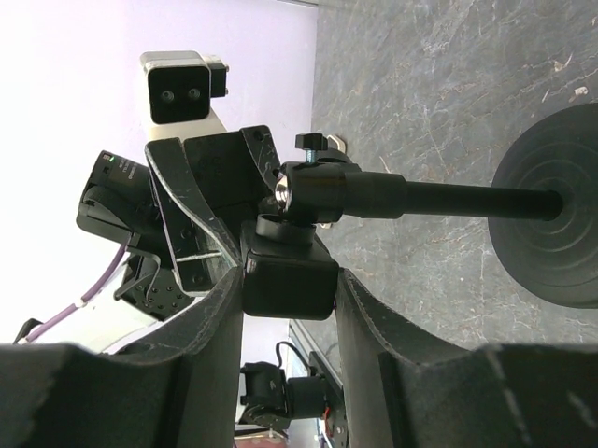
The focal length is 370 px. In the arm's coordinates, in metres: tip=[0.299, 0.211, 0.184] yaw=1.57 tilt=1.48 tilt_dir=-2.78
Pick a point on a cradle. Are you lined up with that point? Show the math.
Cradle: at (288, 274)
Going straight down, the gripper lands at: (589, 287)
Gap right in the picture ≈ 0.012 m (as if seen from straight overhead; perspective puts the point's pixel left of the landing spot)
Gap up in the picture ≈ -0.002 m
Picture right, in the arm's axes = (cos(yaw), sin(yaw)) = (cos(1.57), sin(1.57)) = (0.001, 1.000)
Picture up, in the arm's axes = (-sin(yaw), cos(yaw)) = (-1.000, 0.001)
Move = gap right × picture right + gap up × picture up = 0.012 × (0.001, 1.000) + (-0.002) × (-1.000, 0.001) = (0.002, 0.012) m
Goal = tip + move = (0.299, 0.211) + (0.002, 0.012) = (0.301, 0.223) m
Distance to move = √(0.002² + 0.012²) = 0.012 m
Lined up (within 0.02 m)? 0.012 < 0.02, so yes
